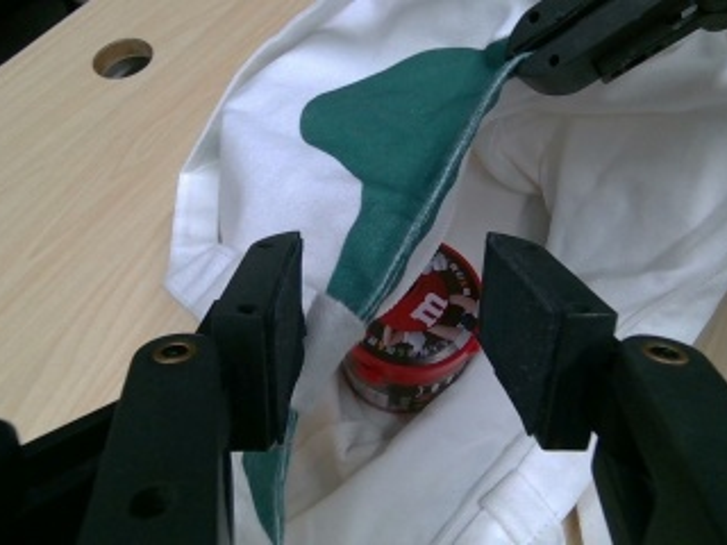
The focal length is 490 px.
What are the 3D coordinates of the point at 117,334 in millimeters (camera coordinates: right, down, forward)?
(-144, 36, 286)

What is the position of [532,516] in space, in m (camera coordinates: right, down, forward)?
(0.069, 0.100, 0.201)

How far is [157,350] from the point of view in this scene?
0.074m

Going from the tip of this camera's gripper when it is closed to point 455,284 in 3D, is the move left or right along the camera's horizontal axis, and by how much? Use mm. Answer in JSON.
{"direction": "right", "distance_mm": 30}

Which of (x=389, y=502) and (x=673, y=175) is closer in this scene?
(x=389, y=502)

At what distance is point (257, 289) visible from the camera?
0.084 meters

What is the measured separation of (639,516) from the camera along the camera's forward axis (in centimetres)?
6.4

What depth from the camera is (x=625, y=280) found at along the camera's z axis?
0.809ft

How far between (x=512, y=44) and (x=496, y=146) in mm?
159

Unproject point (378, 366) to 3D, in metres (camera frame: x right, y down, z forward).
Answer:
(0.006, 0.038, 0.199)

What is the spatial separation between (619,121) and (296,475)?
241 millimetres

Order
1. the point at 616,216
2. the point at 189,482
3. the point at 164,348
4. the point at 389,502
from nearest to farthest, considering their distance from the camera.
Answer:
the point at 189,482, the point at 164,348, the point at 389,502, the point at 616,216

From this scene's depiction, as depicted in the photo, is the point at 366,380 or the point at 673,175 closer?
the point at 366,380

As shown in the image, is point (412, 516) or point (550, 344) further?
point (412, 516)

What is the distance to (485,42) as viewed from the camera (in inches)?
9.13

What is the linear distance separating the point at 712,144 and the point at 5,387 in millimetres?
392

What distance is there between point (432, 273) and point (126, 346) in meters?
0.185

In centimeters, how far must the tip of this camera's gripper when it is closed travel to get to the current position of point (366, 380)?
11.0

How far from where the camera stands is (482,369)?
243 millimetres

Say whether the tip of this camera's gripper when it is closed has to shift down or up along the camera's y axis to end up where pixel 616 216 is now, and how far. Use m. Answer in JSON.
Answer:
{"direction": "up", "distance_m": 0.031}

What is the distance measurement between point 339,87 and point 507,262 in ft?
0.518

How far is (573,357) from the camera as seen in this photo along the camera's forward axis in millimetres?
77

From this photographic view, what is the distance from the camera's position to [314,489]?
220 mm

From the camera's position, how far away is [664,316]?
0.246 meters

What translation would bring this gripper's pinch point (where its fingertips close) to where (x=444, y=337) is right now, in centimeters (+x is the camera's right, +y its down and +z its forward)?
(2.3, 2.4, 8.8)

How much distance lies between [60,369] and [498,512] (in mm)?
244

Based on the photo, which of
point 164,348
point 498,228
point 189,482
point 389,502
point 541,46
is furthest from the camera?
point 498,228
